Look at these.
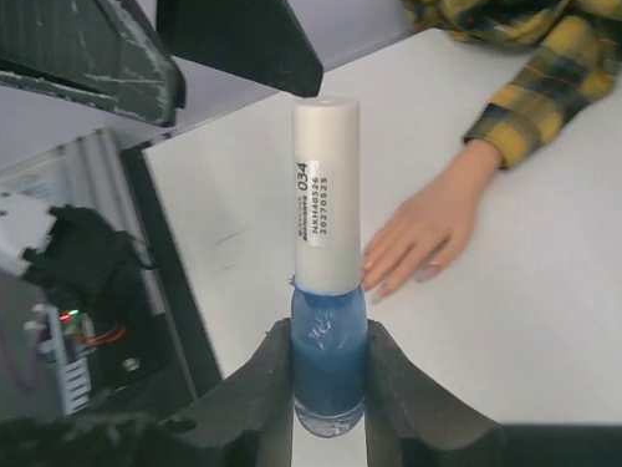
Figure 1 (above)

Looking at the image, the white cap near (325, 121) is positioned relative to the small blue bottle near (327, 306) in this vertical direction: up.
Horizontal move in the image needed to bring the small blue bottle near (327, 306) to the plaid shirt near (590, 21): right.
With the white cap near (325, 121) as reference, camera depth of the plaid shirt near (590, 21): farther.
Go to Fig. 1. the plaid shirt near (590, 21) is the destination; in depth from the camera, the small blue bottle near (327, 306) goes farther
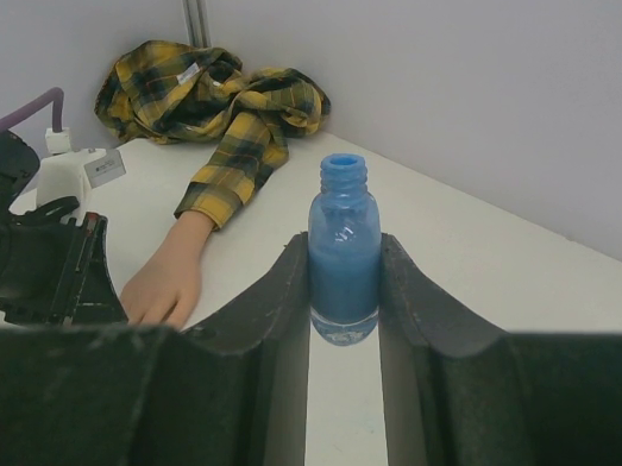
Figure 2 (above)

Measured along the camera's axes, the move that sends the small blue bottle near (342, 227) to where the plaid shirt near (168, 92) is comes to 12.4 inches to the left, 7.2 inches up and 26.7 inches forward.
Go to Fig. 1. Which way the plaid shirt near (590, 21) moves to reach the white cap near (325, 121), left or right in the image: left.
